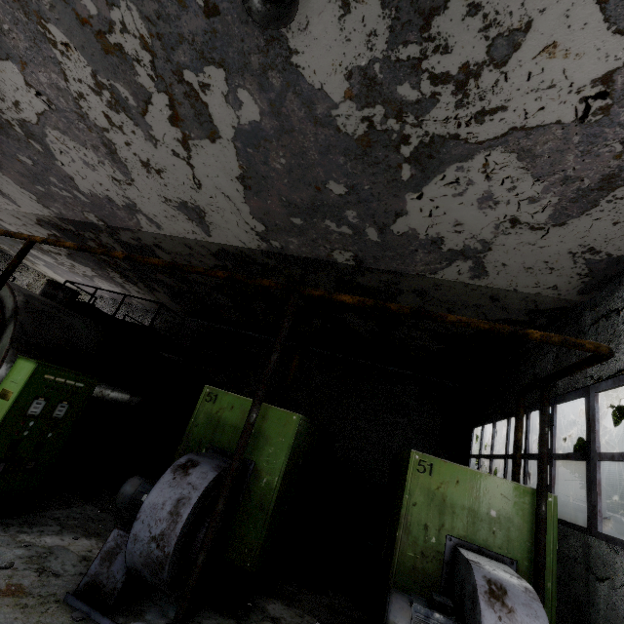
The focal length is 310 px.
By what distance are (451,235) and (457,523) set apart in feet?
15.7

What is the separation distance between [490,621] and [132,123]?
28.8 feet

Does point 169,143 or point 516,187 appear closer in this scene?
point 516,187

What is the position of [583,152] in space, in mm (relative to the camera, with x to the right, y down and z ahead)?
(3427, -2012, 3938)

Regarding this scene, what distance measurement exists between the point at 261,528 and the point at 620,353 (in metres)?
6.56

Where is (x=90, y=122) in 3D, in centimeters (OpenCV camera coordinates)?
(-436, -373, 613)

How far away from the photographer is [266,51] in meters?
3.98

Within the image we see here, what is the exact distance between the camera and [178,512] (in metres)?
3.92

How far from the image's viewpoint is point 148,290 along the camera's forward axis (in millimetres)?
16125

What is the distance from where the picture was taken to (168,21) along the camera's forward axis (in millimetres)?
4012

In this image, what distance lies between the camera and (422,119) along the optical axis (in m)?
4.16

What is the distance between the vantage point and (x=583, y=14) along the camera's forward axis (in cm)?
287

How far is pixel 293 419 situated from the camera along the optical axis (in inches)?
219

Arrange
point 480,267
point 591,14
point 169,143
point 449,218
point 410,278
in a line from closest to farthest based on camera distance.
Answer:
1. point 591,14
2. point 449,218
3. point 169,143
4. point 480,267
5. point 410,278

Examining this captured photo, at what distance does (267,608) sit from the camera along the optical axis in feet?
16.7

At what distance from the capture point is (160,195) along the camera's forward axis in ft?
25.4

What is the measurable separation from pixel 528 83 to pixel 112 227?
11381 mm

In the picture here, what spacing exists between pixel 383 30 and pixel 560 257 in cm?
481

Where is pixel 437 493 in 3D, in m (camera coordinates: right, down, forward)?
(1.90, 2.75, 4.73)

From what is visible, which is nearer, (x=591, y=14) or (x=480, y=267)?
(x=591, y=14)

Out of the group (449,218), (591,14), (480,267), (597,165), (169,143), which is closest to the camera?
(591,14)

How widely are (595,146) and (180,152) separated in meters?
6.58

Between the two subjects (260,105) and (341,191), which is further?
(341,191)
